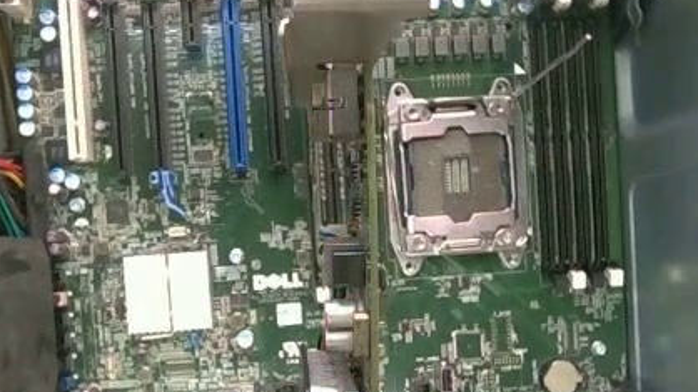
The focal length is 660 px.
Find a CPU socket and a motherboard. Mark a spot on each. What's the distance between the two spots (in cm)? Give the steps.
CPU socket: at (453, 149), depth: about 35.2 cm
Motherboard: at (201, 224), depth: about 35.1 cm
Gap across the image: about 14.1 cm
Depth gap = 35.2 - 35.1 = 0.1 cm
Distance = sqrt(gap across the image^2 + depth gap^2) = sqrt(14.1^2 + 0.1^2) = 14.1 cm
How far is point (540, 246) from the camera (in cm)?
35.7
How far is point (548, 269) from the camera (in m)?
0.355
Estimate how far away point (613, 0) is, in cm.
35.0
